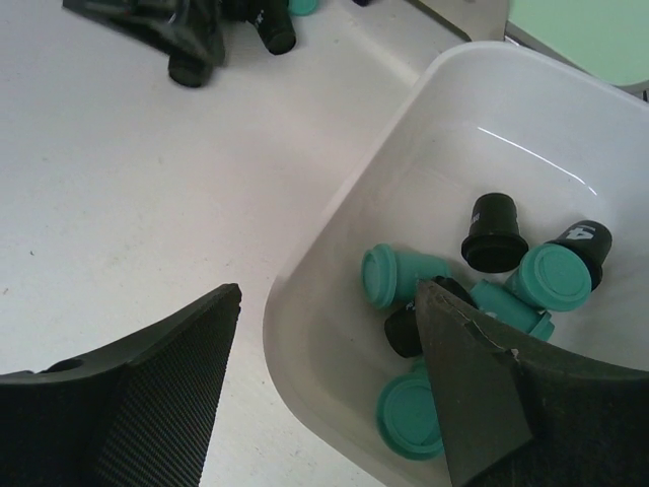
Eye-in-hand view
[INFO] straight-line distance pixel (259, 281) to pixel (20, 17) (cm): 29.7
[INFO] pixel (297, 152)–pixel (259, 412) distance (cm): 16.8
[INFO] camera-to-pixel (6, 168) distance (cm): 26.2
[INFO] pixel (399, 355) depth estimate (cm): 22.5
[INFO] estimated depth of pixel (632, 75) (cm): 23.8
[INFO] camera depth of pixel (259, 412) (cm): 21.2
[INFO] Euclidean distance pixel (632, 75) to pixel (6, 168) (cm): 40.1
